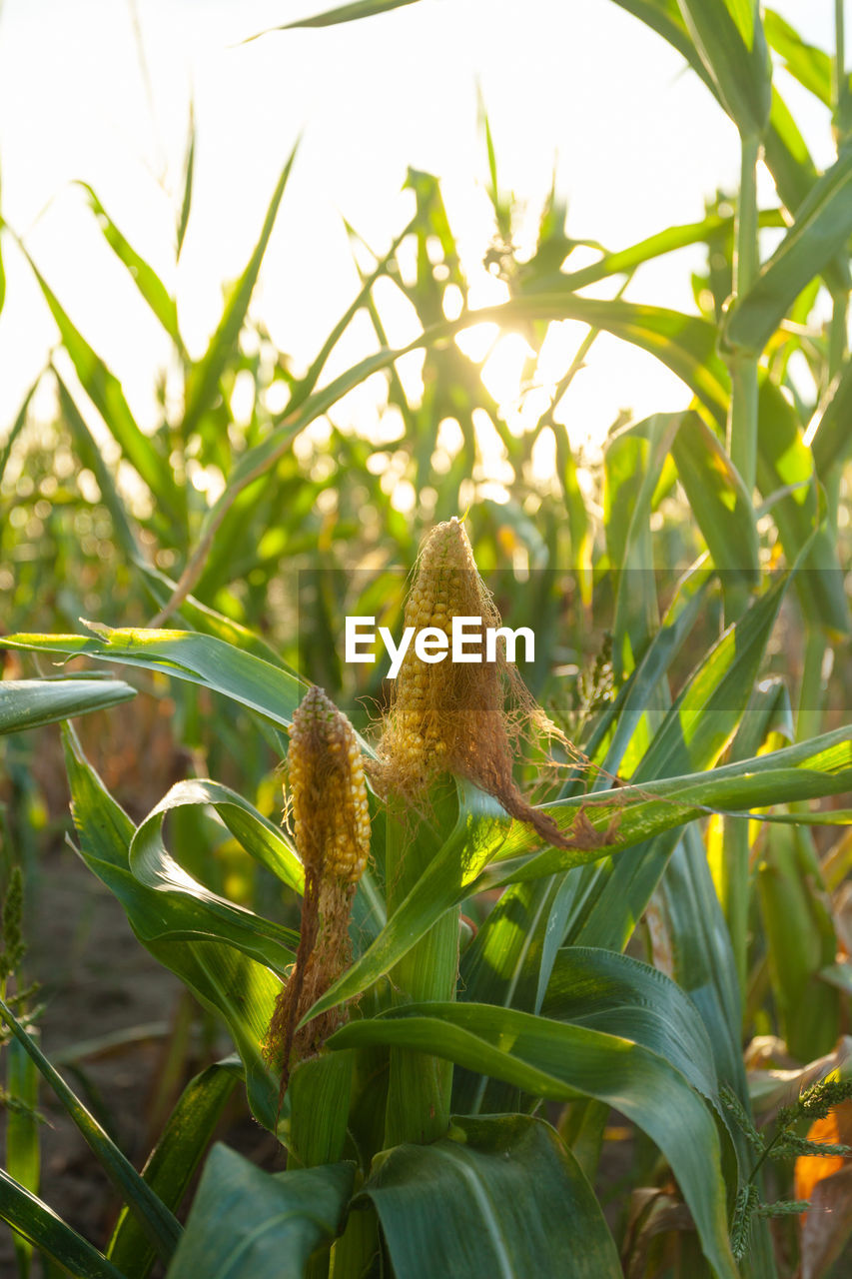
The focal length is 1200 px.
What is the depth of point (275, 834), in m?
0.649
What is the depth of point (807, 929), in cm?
99.3
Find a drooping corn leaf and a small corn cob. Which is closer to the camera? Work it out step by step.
Drooping corn leaf: at (181, 932), depth ≈ 60.4 cm
Small corn cob: at (327, 871), depth ≈ 54.3 cm
Comparison: 54.3 < 60.4
Closer: small corn cob
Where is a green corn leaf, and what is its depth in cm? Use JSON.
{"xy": [611, 318], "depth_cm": 83.9}
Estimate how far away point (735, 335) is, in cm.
78.5
